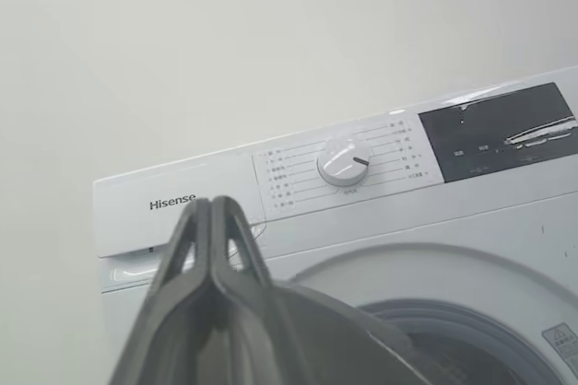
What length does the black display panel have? 15.9 centimetres
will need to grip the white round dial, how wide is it 5.4 centimetres
